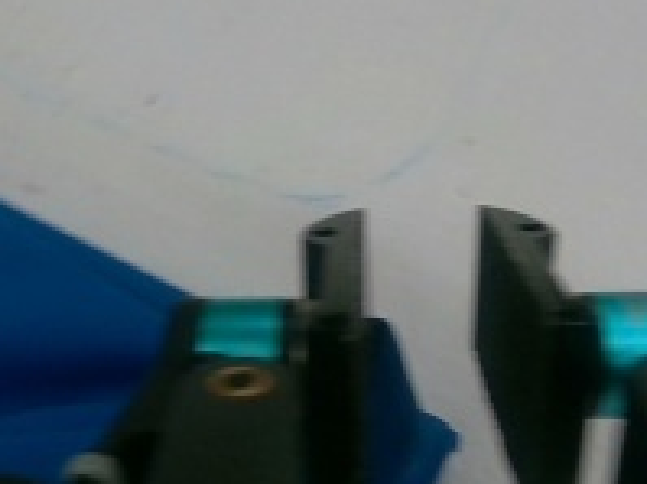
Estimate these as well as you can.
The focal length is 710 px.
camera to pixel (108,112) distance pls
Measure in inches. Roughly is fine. ~8 in
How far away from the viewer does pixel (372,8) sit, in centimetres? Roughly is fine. ~21 cm
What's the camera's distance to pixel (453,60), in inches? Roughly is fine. ~8 in
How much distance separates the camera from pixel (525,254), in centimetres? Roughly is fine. ~10 cm
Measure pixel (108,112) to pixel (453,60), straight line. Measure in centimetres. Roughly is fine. ~10 cm
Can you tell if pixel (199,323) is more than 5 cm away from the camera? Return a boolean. True
